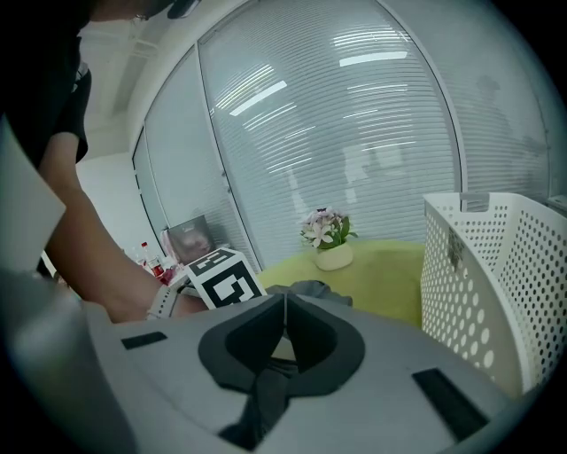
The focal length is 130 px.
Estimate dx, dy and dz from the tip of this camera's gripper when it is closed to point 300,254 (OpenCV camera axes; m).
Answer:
(0.077, 0.063, 0.446)

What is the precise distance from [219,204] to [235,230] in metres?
0.197

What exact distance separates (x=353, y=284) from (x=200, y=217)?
85.7 centimetres

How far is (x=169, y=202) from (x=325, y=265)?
1.434 meters

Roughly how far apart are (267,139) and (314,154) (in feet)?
0.780

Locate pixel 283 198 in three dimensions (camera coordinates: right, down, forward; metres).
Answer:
(-0.005, -0.141, 0.638)

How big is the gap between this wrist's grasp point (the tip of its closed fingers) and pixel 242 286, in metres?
0.051

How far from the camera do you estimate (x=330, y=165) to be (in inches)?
19.95

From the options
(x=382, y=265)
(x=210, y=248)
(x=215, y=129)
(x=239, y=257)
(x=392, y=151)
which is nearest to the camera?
(x=239, y=257)

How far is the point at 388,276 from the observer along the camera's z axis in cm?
30.0

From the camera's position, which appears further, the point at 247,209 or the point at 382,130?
the point at 247,209

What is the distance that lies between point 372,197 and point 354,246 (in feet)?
0.720

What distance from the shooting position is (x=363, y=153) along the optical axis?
441 millimetres

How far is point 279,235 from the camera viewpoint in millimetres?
722

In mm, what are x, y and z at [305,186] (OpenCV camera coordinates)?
(94, -181, 578)

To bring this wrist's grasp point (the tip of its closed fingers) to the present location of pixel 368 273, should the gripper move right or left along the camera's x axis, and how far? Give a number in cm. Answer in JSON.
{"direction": "right", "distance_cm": 25.4}

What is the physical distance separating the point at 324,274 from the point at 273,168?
0.503 metres

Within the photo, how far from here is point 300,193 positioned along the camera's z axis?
59.8cm

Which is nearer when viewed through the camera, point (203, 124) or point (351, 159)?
point (351, 159)

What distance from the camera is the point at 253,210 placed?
2.383 feet

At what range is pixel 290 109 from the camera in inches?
18.48

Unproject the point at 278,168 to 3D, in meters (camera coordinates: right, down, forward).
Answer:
(-0.026, -0.272, 0.592)

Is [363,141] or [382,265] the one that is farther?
[363,141]

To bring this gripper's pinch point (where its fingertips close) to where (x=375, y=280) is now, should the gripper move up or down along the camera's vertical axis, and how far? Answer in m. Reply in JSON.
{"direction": "down", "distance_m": 0.091}

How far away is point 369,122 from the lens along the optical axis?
1.261 feet

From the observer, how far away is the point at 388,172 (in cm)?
42.8

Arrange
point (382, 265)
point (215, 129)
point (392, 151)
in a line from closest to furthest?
1. point (382, 265)
2. point (392, 151)
3. point (215, 129)
